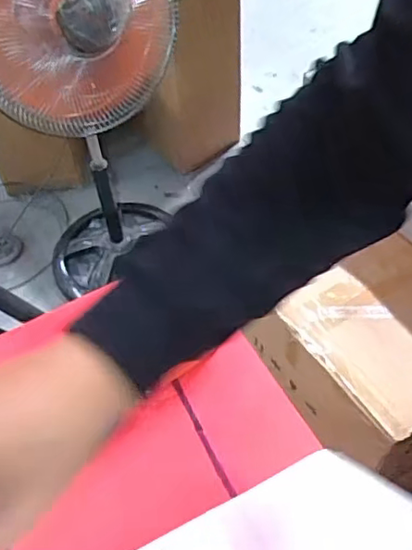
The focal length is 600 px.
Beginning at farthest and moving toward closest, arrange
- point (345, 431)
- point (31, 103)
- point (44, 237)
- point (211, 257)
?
point (44, 237) > point (31, 103) > point (345, 431) > point (211, 257)

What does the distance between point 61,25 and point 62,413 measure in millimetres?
867

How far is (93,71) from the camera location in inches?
42.66

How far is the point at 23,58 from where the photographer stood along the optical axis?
3.444 ft

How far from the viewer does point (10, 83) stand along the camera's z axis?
1.03 meters

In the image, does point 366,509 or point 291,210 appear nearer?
point 291,210

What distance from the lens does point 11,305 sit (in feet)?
2.88

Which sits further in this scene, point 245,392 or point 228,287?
point 245,392

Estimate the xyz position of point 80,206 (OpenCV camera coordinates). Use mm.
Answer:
(-384, -207, 1811)

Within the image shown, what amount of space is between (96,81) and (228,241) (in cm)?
86.7

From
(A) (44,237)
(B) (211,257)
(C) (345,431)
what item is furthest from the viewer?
(A) (44,237)

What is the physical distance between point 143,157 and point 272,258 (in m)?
1.57

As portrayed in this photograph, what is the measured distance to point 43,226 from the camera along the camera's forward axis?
181.1cm

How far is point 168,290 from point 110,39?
2.761ft

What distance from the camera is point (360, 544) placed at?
487mm

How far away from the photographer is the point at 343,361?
2.944 feet

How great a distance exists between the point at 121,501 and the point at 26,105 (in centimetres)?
78.6

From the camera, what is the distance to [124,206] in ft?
5.80

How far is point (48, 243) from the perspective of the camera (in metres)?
1.82

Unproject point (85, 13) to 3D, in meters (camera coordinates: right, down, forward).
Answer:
(-0.202, -0.439, 0.985)

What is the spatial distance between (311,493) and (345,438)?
0.46 meters

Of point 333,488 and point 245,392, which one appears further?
point 245,392

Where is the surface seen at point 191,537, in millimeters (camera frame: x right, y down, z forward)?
(-12, 213, 498)
